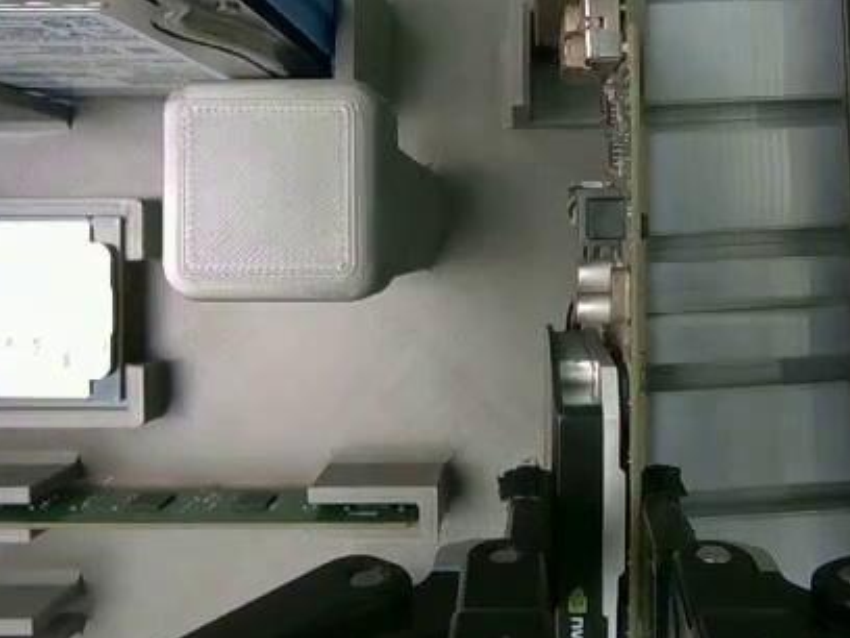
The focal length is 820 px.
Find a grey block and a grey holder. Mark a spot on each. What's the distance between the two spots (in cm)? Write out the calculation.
Grey block: at (417, 484), depth ≈ 22.5 cm
Grey holder: at (296, 199), depth ≈ 10.5 cm
Difference in the image plane ≈ 7.3 cm
Depth difference = 22.5 − 10.5 = 12.0 cm
Distance = √(difference in the image plane² + depth difference²) = √(7.3² + 12.0²) = 14.0 cm
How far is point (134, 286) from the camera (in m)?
0.24
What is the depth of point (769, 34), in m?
0.25
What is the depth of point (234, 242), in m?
0.10
